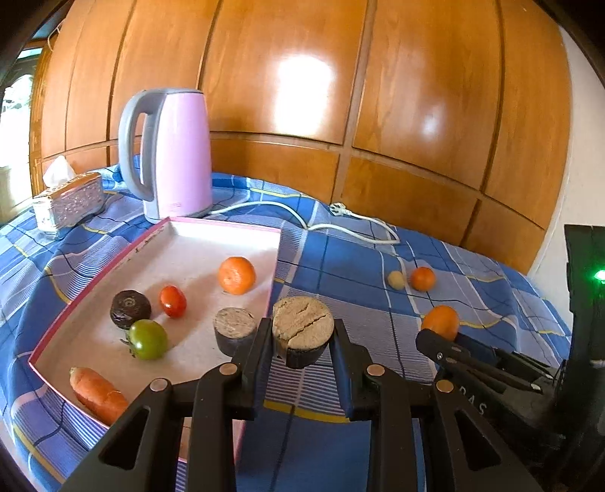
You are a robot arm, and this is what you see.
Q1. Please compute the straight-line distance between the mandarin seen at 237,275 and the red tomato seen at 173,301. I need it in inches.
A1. 2.7

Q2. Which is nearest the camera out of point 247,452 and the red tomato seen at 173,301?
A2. point 247,452

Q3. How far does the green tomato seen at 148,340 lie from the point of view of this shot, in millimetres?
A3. 141

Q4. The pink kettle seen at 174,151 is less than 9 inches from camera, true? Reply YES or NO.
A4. NO

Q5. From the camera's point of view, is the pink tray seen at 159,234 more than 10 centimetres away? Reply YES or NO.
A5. YES

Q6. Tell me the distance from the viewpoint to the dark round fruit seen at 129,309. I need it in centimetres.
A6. 16.4

